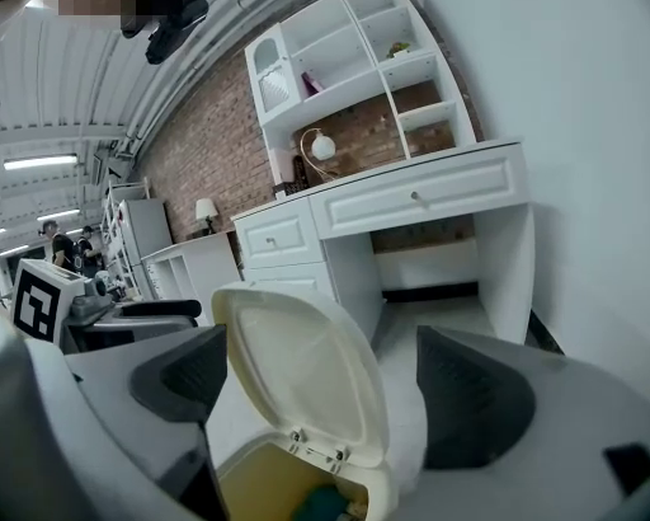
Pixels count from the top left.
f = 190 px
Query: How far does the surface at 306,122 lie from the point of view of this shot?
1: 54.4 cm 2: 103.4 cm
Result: 2
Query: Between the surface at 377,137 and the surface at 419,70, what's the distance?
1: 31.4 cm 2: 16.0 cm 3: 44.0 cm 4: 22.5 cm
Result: 3
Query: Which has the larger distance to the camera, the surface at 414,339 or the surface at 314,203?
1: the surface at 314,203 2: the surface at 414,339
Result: 2
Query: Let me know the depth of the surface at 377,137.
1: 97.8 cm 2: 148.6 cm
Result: 1
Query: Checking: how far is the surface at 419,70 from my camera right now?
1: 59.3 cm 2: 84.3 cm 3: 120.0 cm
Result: 1
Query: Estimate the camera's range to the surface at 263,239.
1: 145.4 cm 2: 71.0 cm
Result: 2
